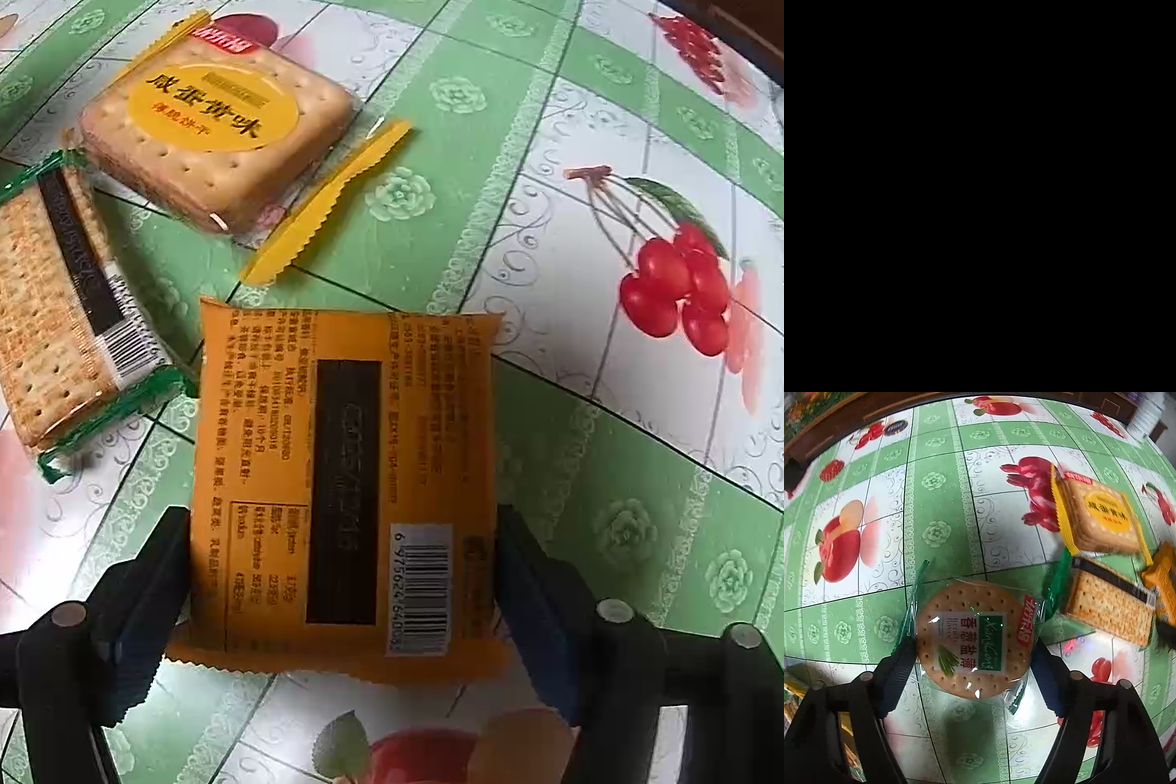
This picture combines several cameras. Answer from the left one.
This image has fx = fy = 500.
Could you tell me the width of the orange snack pack at [347, 467]? Roughly is fine.
Something like 64 mm.
I need the actual distance from the orange snack pack at [347, 467] to the square yellow-label biscuit pack at [219, 132], not the on-screen one. Roughly is fine.
Around 98 mm, point to point.
Report the depth value at the square yellow-label biscuit pack at [219, 132]. Roughly is fine.
124 mm or so.
